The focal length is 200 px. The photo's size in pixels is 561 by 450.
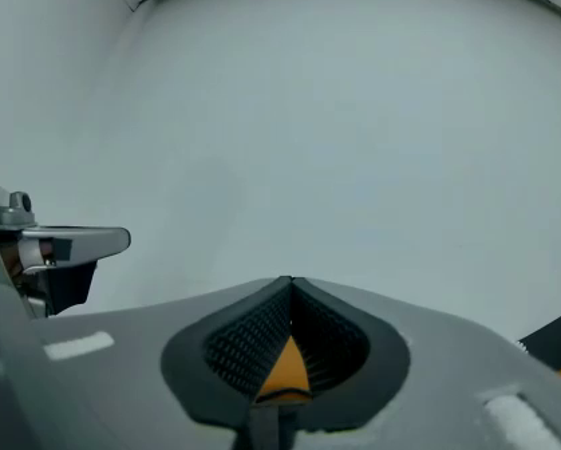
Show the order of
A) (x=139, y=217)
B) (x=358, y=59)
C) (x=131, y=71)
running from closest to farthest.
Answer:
(x=358, y=59) < (x=139, y=217) < (x=131, y=71)

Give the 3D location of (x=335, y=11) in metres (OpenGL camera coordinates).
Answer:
(0.233, 0.918, -0.562)

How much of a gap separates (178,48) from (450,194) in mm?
1305

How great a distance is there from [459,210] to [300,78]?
668mm

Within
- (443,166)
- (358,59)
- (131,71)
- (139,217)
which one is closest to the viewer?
(443,166)

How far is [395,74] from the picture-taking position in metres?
0.508

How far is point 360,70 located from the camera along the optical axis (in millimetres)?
536

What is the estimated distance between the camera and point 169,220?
0.650 m

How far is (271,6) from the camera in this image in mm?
630

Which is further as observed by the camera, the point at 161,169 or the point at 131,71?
the point at 131,71

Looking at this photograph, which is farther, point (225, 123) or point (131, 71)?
point (131, 71)

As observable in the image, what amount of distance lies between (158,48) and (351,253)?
1342 millimetres

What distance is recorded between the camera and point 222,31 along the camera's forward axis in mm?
671

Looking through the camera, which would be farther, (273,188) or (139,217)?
(139,217)

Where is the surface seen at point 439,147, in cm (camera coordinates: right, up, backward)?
(48.1, 21.2, -47.6)

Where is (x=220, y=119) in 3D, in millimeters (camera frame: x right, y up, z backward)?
(-218, 360, -634)

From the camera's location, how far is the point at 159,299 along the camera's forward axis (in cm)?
64.1

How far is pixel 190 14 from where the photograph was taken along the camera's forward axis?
736mm

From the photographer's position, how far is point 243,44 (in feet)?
2.103

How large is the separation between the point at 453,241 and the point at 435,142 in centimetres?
29.8

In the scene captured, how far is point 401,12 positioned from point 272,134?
847 millimetres

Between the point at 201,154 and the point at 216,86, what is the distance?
29.2cm

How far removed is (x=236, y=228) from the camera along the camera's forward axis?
1.958 feet
